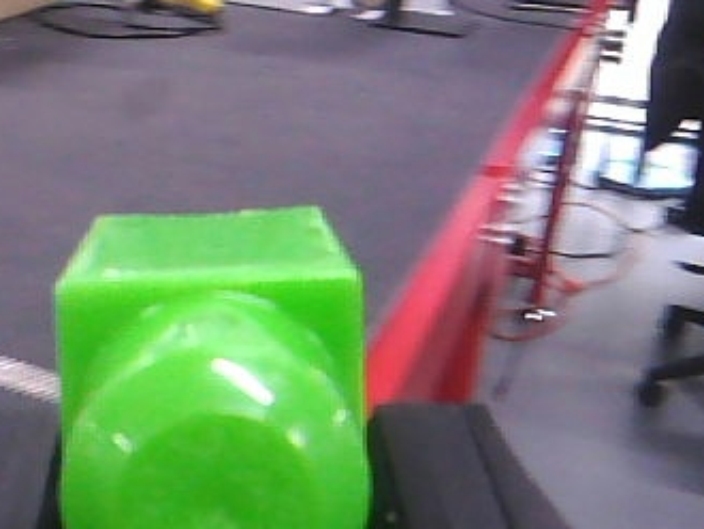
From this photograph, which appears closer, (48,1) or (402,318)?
(402,318)

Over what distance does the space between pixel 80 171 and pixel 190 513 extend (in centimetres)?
99.7

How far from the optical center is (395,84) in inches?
59.56

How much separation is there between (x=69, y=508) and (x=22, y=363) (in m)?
0.64

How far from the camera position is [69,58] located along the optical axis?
146.6cm

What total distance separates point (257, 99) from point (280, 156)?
23.3 centimetres

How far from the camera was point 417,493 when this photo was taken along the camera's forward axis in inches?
3.97

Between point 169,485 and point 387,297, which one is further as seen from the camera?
point 387,297

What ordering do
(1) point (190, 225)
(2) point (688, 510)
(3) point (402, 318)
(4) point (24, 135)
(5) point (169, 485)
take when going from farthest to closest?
(2) point (688, 510) > (4) point (24, 135) > (3) point (402, 318) > (1) point (190, 225) > (5) point (169, 485)

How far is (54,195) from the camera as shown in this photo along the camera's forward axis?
0.99 m

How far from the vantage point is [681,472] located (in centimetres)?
200.6

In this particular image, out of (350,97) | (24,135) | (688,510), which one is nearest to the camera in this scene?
(24,135)

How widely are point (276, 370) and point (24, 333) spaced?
682 millimetres

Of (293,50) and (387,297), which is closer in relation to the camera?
(387,297)

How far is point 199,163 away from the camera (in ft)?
3.68

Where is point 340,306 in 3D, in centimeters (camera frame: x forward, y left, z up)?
(11.0, 0.1, -0.4)

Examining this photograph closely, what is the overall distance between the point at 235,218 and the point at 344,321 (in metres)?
0.03

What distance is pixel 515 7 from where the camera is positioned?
2187mm

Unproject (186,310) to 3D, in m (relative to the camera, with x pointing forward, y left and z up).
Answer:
(0.103, 0.016, -0.005)

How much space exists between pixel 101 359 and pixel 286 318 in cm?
1.9

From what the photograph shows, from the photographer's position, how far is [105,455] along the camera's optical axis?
0.299 ft

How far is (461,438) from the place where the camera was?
0.360ft

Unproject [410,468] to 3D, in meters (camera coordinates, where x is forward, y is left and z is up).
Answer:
(0.104, -0.005, -0.019)
